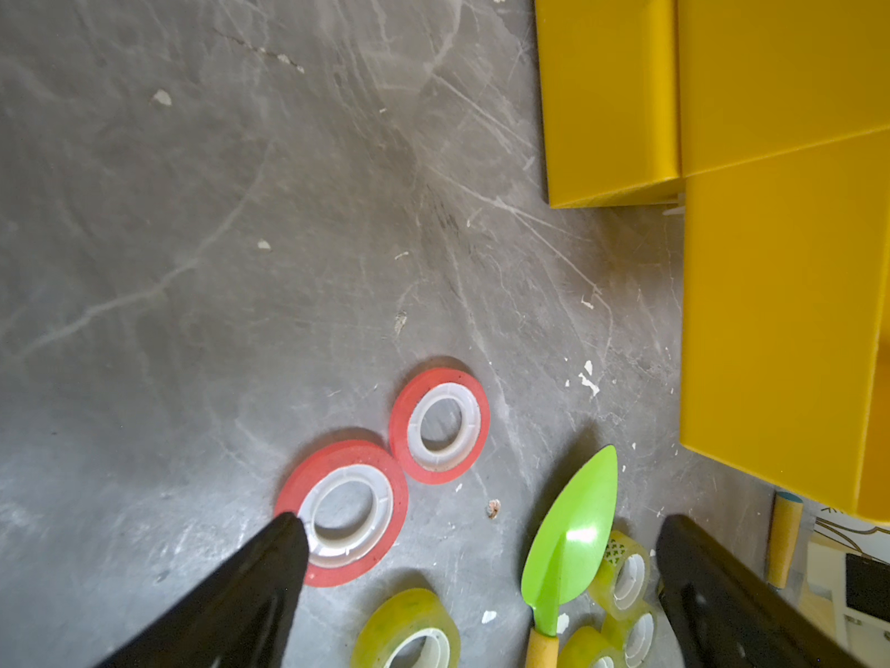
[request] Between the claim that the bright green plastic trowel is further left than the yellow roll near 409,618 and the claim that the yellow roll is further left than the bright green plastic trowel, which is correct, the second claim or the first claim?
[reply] The second claim.
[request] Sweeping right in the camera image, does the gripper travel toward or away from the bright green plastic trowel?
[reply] Toward.
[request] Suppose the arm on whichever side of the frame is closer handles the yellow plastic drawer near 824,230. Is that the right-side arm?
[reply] Yes.
